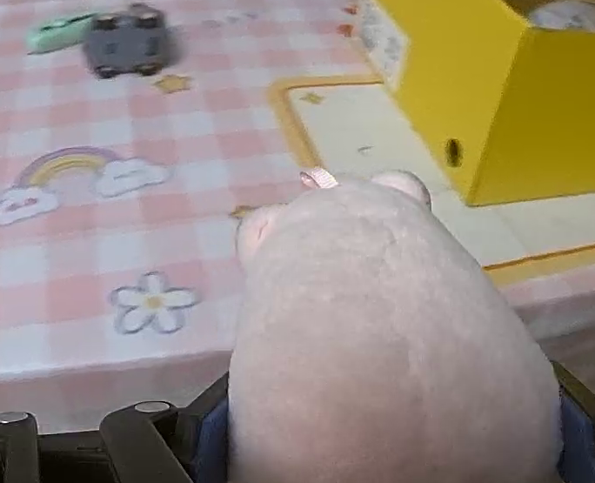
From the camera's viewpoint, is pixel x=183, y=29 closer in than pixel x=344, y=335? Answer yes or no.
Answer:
no
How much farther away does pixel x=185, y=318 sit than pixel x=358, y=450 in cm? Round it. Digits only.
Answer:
19
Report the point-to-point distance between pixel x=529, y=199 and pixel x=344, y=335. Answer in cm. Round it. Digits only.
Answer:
30
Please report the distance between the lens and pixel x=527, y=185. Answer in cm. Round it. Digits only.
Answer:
37
